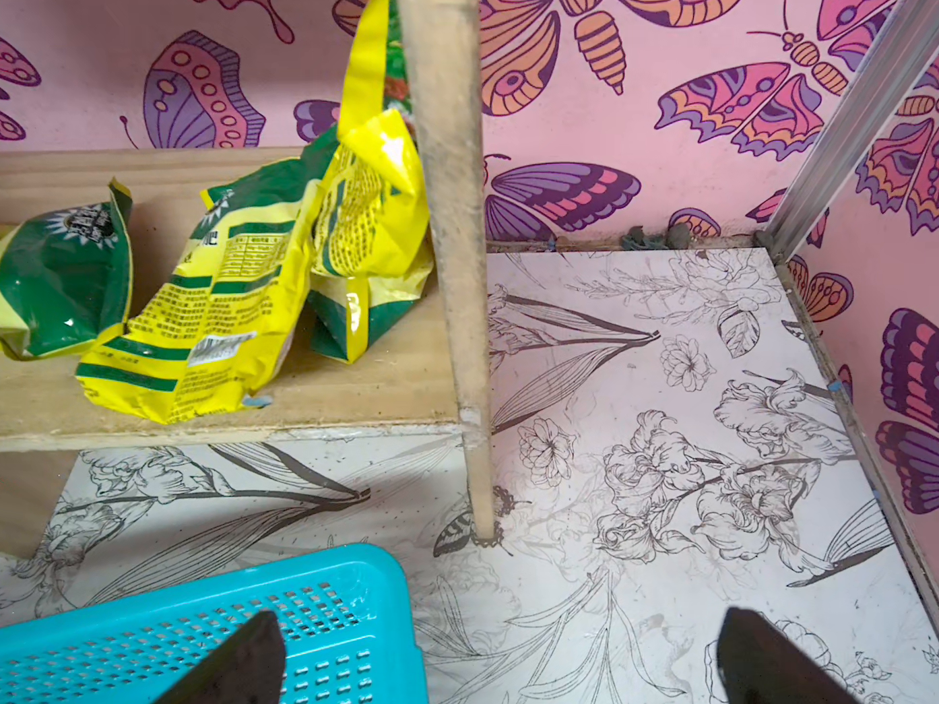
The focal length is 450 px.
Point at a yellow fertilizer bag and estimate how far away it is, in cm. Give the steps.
Pixel: (199, 352)
Endpoints: (143, 417), (328, 167)
Apparent span = √((328 - 143)² + (417 - 167)²) = 311 px
Actual span ≈ 13.1 cm
Distance from the camera = focal length · actual span / apparent span = 450 · 13.1 / 311 = 19.0 cm
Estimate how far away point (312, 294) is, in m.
0.20
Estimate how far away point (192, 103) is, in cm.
43.6
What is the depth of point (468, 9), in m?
0.08
